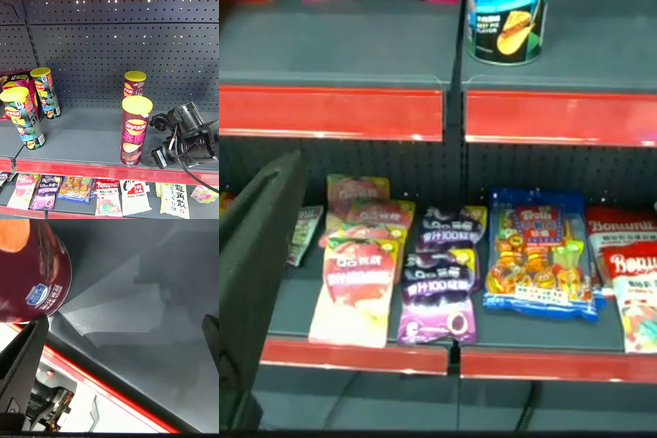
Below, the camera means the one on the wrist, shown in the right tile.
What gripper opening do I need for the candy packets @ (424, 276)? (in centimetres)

around 9.9 cm

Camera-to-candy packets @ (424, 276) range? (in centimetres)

around 71.5 cm

